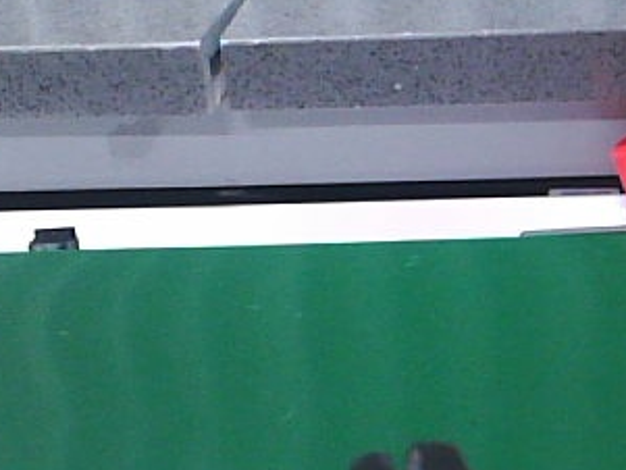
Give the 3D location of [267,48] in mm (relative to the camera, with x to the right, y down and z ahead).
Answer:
(-23, -94, 523)

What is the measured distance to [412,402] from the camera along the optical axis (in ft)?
0.970

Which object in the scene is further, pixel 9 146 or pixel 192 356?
pixel 9 146

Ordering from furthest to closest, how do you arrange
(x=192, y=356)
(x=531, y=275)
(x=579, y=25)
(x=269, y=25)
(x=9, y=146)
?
(x=9, y=146) > (x=269, y=25) > (x=579, y=25) > (x=531, y=275) > (x=192, y=356)

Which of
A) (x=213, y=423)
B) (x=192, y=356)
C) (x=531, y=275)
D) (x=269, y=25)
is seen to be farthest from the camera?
(x=269, y=25)

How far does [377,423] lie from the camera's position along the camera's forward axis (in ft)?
0.948

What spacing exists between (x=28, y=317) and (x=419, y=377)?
0.453 feet

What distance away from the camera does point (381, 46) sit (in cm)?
51.6

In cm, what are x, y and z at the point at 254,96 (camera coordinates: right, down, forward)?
(-3.0, -7.2, 53.6)

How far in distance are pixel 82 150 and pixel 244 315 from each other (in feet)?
0.876

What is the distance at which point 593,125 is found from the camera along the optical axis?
538 mm

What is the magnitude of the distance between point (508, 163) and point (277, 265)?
0.229 meters

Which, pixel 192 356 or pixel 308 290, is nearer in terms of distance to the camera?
pixel 192 356

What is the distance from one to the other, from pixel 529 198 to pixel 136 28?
0.753ft

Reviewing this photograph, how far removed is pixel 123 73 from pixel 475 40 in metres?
0.179

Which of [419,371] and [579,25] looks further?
[579,25]

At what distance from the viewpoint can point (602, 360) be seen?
30.3 cm

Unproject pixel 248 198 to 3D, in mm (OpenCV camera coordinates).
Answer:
(-36, -21, 584)

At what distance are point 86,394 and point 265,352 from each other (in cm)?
5.5

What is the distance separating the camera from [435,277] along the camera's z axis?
1.160 feet

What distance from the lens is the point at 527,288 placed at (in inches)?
13.50

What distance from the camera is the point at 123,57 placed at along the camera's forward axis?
0.529m

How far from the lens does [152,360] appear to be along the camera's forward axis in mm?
326
